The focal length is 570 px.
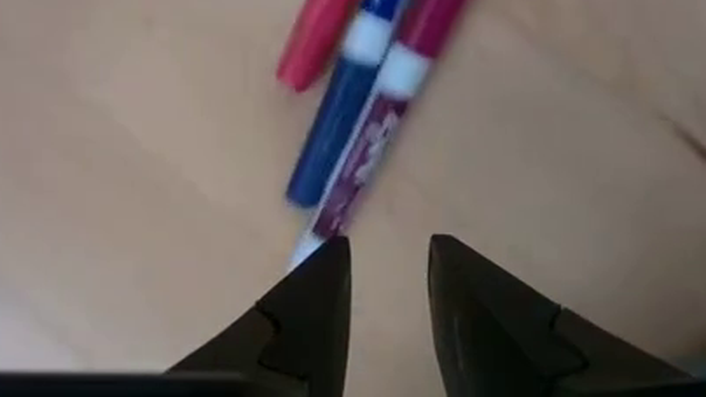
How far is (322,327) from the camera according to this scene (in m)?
0.07

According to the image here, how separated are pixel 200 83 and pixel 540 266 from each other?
116 millimetres

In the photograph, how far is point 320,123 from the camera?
6.31 inches

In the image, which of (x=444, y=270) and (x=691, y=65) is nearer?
(x=444, y=270)

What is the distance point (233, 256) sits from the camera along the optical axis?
191 millimetres

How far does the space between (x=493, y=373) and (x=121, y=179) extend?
0.531 ft

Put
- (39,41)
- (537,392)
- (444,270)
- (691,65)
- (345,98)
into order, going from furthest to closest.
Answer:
(39,41), (345,98), (691,65), (444,270), (537,392)

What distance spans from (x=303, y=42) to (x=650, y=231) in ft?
0.34

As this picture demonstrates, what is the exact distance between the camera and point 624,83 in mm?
138

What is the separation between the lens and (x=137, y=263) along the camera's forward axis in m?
0.21

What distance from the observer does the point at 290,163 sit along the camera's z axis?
0.569 feet

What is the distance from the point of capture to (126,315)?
0.22m

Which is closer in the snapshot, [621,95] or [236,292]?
[621,95]

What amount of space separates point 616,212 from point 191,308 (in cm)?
14.2

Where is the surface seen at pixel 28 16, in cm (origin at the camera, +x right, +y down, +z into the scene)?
(-11.4, -6.4, 19.1)

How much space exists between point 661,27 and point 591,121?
2.7cm

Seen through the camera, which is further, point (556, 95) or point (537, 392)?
point (556, 95)

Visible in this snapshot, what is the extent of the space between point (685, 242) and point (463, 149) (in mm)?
60

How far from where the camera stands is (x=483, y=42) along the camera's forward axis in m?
0.14

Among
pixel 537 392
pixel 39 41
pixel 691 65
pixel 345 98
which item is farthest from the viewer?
pixel 39 41

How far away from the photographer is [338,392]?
78 mm

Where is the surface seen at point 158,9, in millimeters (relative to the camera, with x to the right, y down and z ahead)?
(-62, -60, 173)

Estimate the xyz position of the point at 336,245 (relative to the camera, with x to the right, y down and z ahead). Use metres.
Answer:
(-0.003, 0.008, 0.098)
